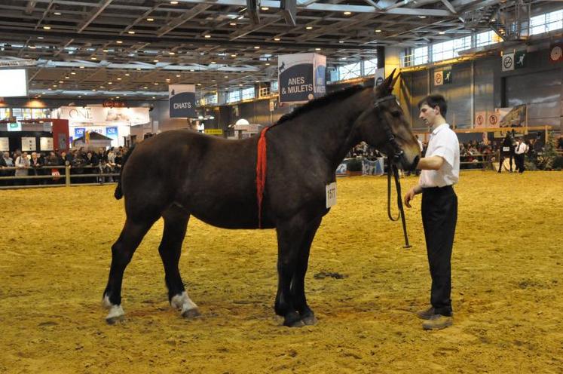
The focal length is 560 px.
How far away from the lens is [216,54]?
35.6 metres

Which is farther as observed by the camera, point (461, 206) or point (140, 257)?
point (461, 206)

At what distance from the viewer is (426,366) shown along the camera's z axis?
3.61m

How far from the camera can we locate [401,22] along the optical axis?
87.4ft

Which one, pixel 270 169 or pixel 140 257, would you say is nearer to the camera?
pixel 270 169

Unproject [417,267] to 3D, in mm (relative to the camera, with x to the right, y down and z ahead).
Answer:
(1656, 980, 6777)

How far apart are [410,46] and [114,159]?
19.0 meters

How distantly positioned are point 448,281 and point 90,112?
41.3 meters

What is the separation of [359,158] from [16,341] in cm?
2333

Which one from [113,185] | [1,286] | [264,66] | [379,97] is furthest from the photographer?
[264,66]

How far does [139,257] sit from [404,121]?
4.71m

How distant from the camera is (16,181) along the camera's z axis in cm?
2152

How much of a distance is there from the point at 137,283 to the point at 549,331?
414 cm

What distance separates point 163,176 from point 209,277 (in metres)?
2.03

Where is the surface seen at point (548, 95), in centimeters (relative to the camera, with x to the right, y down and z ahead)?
(1383, -475, 2878)

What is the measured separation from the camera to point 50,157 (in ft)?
74.4

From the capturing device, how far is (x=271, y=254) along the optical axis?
7781 millimetres

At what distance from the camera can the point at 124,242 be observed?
192 inches

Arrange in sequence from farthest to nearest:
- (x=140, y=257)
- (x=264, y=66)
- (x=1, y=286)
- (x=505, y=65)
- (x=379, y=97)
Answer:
(x=264, y=66)
(x=505, y=65)
(x=140, y=257)
(x=1, y=286)
(x=379, y=97)

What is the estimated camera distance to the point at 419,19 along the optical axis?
2667 centimetres

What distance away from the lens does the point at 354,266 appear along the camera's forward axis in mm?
6918

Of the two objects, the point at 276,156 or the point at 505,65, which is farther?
the point at 505,65

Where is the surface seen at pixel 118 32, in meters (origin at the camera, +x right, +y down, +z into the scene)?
(-8.07, -7.67, 27.50)
